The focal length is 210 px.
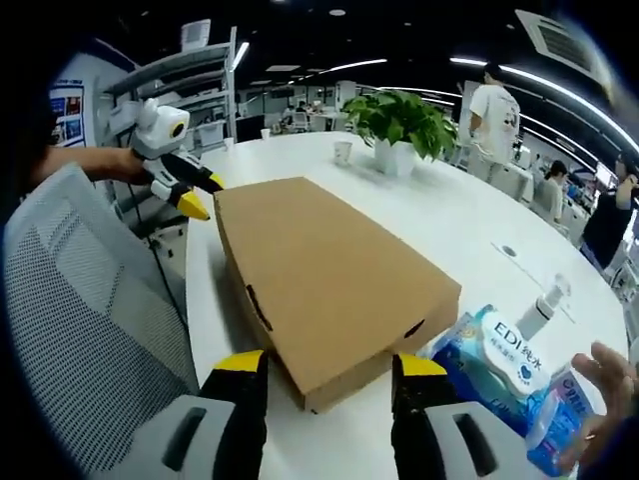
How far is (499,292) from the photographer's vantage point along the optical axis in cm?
26.8

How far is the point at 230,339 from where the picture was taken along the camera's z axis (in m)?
0.210

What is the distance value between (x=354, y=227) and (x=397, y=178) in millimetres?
556

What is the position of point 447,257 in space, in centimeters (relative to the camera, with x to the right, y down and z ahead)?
(20.8, 0.1, 33.4)

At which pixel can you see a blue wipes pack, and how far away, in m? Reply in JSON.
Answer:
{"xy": [489, 355], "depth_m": 0.129}

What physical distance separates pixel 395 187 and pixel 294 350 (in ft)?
1.899

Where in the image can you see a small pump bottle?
(544, 300)

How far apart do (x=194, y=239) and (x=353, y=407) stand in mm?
394

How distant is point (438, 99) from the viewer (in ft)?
13.250

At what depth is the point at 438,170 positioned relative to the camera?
0.809 metres

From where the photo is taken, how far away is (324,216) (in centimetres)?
19.2

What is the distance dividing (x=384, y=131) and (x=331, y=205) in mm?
489

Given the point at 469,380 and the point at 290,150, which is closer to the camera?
the point at 469,380

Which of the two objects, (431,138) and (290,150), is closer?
(431,138)

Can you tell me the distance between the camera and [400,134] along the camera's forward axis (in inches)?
18.80

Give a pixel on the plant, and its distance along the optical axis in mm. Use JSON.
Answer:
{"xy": [399, 120], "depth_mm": 492}

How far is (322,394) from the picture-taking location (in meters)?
0.086

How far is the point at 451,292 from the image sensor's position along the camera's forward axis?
127mm

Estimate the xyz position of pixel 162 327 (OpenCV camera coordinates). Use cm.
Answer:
(-21.2, 8.9, 19.2)
